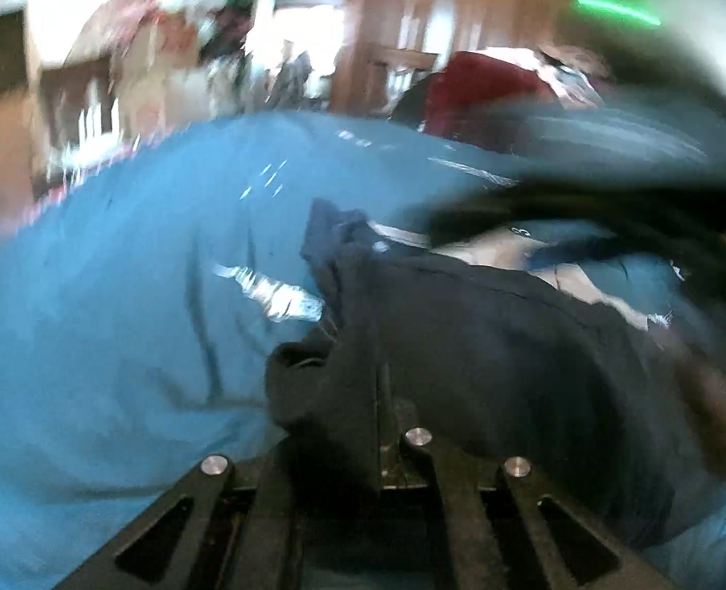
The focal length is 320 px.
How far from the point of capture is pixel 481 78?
105.9cm

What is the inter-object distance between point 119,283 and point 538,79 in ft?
5.191

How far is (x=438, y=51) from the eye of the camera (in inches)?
55.00

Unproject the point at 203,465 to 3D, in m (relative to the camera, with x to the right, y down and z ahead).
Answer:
(-0.041, 0.043, 0.065)

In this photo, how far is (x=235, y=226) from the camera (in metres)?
0.307

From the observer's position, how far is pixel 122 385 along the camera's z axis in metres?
0.145

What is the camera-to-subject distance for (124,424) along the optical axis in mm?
128

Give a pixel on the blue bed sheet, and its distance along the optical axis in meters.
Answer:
(114, 307), 0.185 meters

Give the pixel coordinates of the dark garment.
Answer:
(474,340)

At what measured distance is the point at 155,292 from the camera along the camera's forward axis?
0.689ft

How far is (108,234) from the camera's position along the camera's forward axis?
0.795 feet

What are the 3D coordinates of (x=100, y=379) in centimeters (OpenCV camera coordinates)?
(-16.4, 5.1, 14.2)

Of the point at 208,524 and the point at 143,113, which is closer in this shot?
the point at 208,524

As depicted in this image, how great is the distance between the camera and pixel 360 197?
0.434 metres

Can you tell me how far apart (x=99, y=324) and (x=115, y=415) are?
3.12 inches

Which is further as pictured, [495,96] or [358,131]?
[495,96]

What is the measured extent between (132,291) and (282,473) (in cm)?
21.8

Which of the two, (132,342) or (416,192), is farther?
(416,192)

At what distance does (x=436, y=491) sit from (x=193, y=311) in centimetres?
20.7
